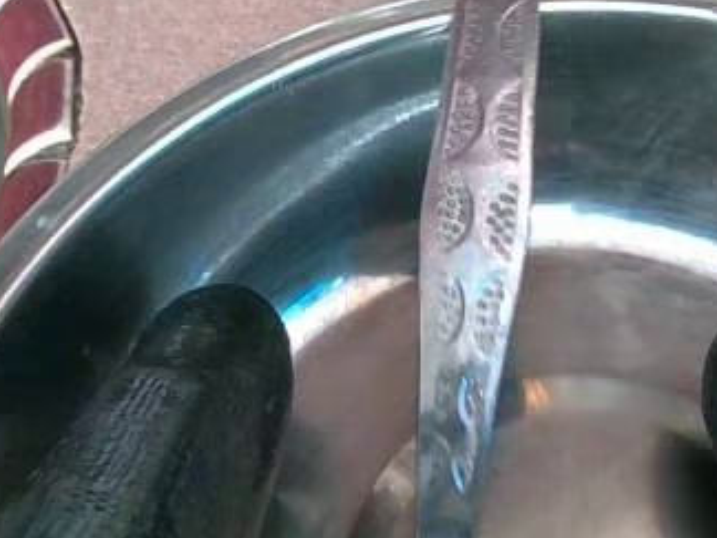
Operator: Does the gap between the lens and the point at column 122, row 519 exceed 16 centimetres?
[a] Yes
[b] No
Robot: [b] No
